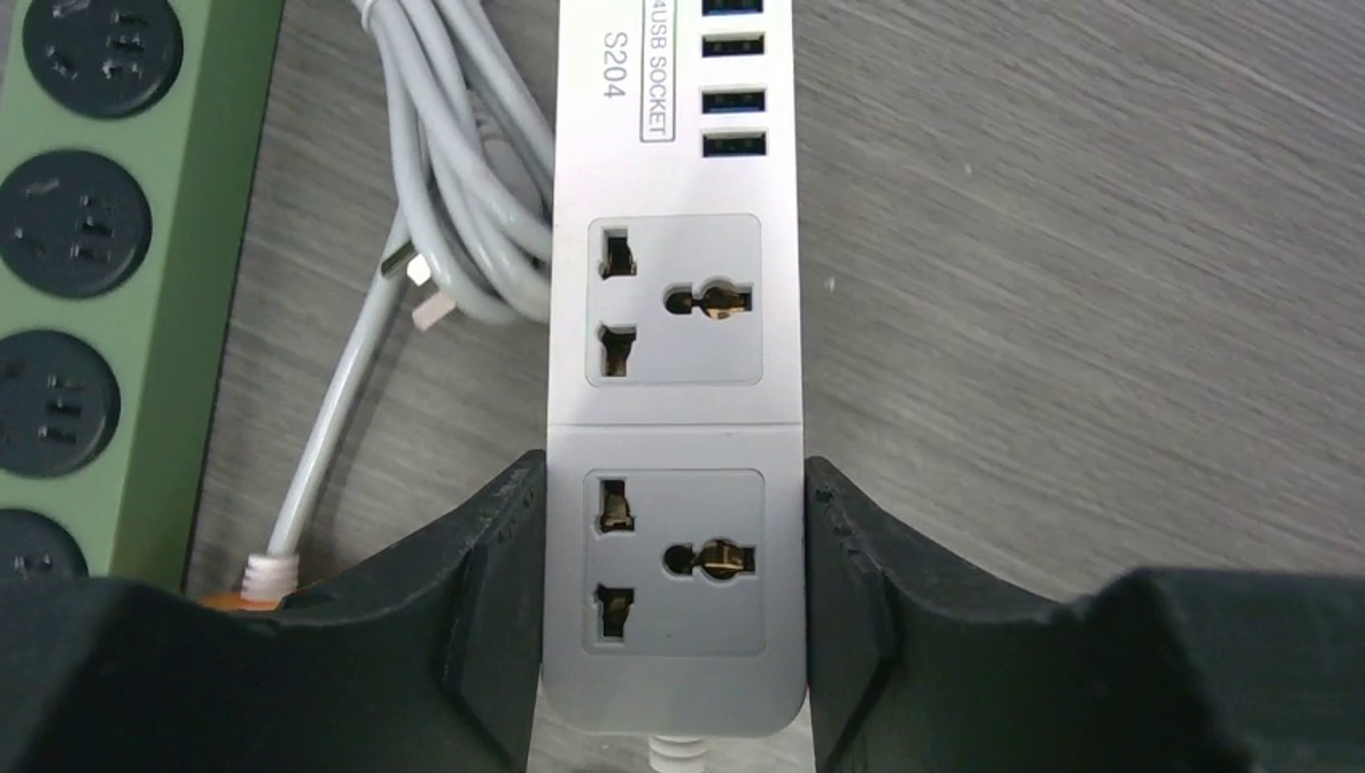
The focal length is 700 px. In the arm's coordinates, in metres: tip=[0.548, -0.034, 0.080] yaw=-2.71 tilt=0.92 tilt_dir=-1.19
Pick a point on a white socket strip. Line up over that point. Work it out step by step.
White socket strip: pixel (676, 298)
Where the gripper would land: (670, 474)
Error right in the image: about 0.001 m
Error up in the image: about 0.035 m
Image right, in the arm's axes = (cos(yaw), sin(yaw)) = (cos(-2.71), sin(-2.71)) = (-0.908, -0.418)
Image up, in the arm's axes = (-sin(yaw), cos(yaw)) = (0.418, -0.908)
Move = error right * image right + error up * image up = 0.001 * (-0.908, -0.418) + 0.035 * (0.418, -0.908) = (0.014, -0.032) m
New position = tip + move = (0.548, -0.034) + (0.014, -0.032) = (0.562, -0.066) m
Length of the move = sqrt(0.014^2 + (-0.032)^2) = 0.035 m
Lined up to begin with (within 0.02 m)? 0.035 >= 0.02, so no
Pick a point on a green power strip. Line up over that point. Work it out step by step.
Green power strip: pixel (81, 274)
Where the gripper would land: (670, 474)
Error right in the image: about -0.145 m
Error up in the image: about 0.047 m
Image right, in the arm's axes = (cos(yaw), sin(yaw)) = (cos(-2.71), sin(-2.71)) = (-0.908, -0.418)
Image up, in the arm's axes = (-sin(yaw), cos(yaw)) = (0.418, -0.908)
Move = error right * image right + error up * image up = -0.145 * (-0.908, -0.418) + 0.047 * (0.418, -0.908) = (0.151, 0.018) m
New position = tip + move = (0.548, -0.034) + (0.151, 0.018) = (0.699, -0.016) m
Length of the move = sqrt(0.151^2 + 0.018^2) = 0.152 m
Lined up to begin with (within 0.02 m)? 0.152 >= 0.02, so no
